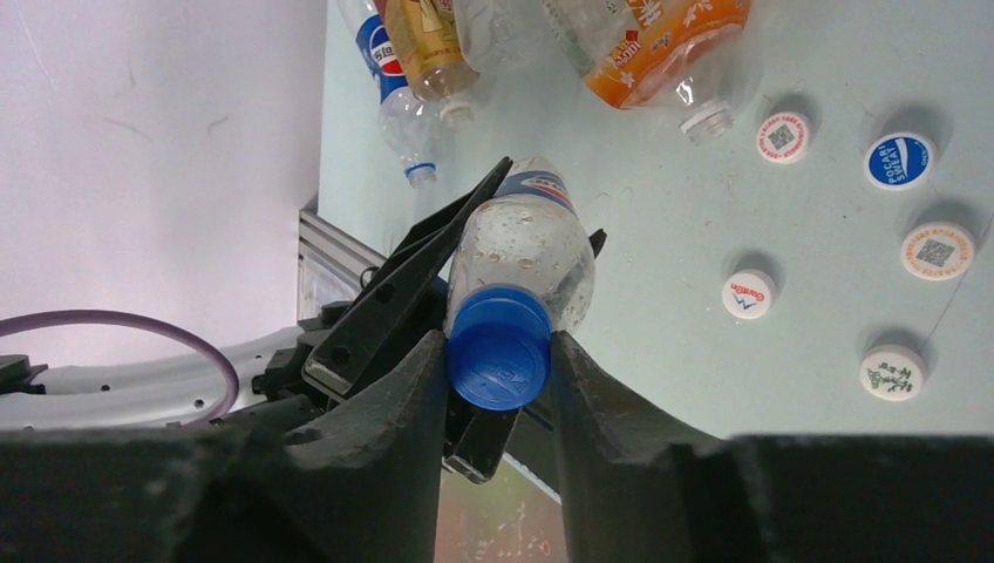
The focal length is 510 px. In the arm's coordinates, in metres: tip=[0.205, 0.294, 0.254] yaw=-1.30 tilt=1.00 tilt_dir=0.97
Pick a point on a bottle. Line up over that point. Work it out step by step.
Bottle: pixel (523, 241)
Spot straight below the gripper: (498, 342)
Offset right in the image ~ -0.013 m (as if seen from straight overhead; perspective puts the point's pixel right of the landing spot)
Offset up in the image ~ 0.028 m
Image right, in the arm's axes = (cos(yaw), sin(yaw)) = (cos(-1.30), sin(-1.30)) = (0.267, -0.964)
Image up, in the arm's axes = (-sin(yaw), cos(yaw)) = (0.964, 0.267)
Move = offset right * image right + offset up * image up = -0.013 * (0.267, -0.964) + 0.028 * (0.964, 0.267) = (0.024, 0.020) m
New position = tip + move = (0.205, 0.294) + (0.024, 0.020) = (0.229, 0.314) m
Length of the move = sqrt(0.024**2 + 0.020**2) = 0.031 m
Lined up to begin with (within 0.02 m)? 0.031 >= 0.02, so no
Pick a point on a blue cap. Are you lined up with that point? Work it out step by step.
Blue cap: pixel (498, 346)
Spot straight below the gripper: (498, 342)
Offset right in the image ~ 0.009 m
Offset up in the image ~ 0.003 m
Image right, in the arm's axes = (cos(yaw), sin(yaw)) = (cos(-1.30), sin(-1.30)) = (0.267, -0.964)
Image up, in the arm's axes = (-sin(yaw), cos(yaw)) = (0.964, 0.267)
Move = offset right * image right + offset up * image up = 0.009 * (0.267, -0.964) + 0.003 * (0.964, 0.267) = (0.005, -0.008) m
New position = tip + move = (0.205, 0.294) + (0.005, -0.008) = (0.210, 0.286) m
Length of the move = sqrt(0.005**2 + (-0.008)**2) = 0.009 m
Lined up (within 0.02 m)? 0.009 < 0.02, so yes
